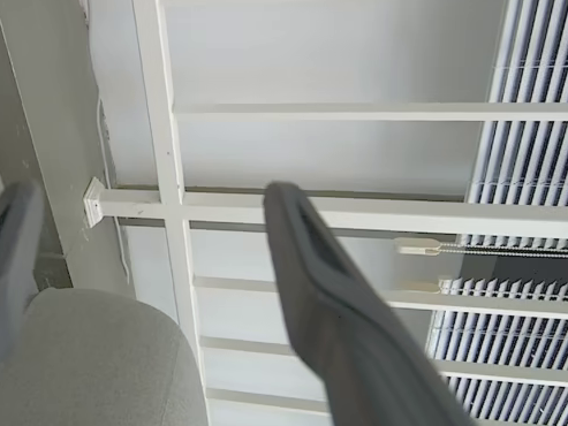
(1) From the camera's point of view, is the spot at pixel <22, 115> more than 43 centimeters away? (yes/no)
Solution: yes
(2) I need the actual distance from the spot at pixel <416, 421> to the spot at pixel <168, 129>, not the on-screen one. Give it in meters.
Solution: Straight-line distance, the spot at pixel <416, 421> to the spot at pixel <168, 129>: 0.865 meters.
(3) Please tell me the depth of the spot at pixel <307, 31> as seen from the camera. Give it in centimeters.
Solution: In this image, the depth of the spot at pixel <307, 31> is roughly 99.9 centimeters.
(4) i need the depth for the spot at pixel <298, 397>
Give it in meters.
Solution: The camera is separated from the spot at pixel <298, 397> by 1.382 meters.
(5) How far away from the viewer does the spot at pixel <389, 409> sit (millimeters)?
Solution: The distance from the camera to the spot at pixel <389, 409> is 71 millimeters.
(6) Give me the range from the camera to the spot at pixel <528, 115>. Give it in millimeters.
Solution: From the lens, the spot at pixel <528, 115> is about 898 millimeters away.
